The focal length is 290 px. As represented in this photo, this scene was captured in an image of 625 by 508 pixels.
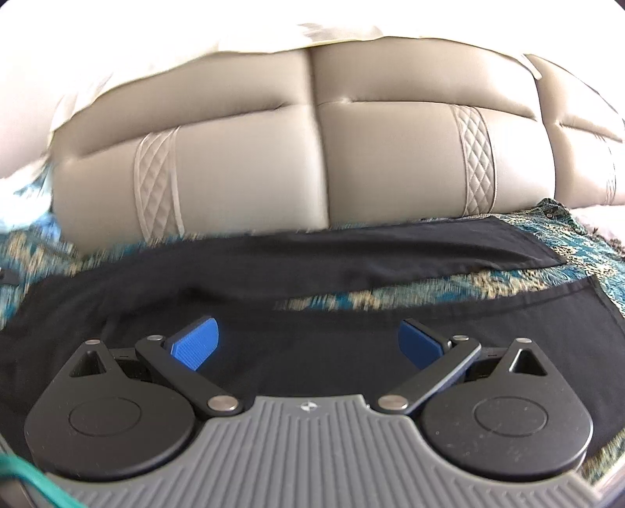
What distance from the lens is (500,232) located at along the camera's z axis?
0.419m

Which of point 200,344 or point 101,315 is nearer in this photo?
point 200,344

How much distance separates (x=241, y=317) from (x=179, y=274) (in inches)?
5.03

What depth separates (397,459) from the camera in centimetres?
3.9

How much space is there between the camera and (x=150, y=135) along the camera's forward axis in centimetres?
54.4

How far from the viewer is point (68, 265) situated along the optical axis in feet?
1.628

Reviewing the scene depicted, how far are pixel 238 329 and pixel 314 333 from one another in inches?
2.89

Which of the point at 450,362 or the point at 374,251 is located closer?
the point at 450,362

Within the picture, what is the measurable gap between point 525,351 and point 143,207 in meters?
0.632

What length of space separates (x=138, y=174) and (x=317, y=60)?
1.545 ft

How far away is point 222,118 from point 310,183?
0.784 feet

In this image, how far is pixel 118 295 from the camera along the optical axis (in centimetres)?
32.7

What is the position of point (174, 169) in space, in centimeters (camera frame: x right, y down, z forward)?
(-27.1, -15.5, 52.8)

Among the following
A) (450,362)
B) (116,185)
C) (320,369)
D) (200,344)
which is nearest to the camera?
(450,362)

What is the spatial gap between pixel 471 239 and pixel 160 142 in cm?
61.1

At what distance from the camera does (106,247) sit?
21.70 inches

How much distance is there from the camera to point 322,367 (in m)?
0.236

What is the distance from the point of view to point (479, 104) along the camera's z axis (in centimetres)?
58.4

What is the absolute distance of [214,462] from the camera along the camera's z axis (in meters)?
0.038

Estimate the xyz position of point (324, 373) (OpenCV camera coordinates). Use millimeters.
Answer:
(13, 108, 231)

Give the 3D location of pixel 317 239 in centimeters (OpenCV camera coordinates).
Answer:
(1.1, -1.0, 40.6)

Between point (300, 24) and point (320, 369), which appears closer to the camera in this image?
point (320, 369)

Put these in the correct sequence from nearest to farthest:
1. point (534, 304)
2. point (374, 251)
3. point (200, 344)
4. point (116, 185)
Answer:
1. point (200, 344)
2. point (534, 304)
3. point (374, 251)
4. point (116, 185)
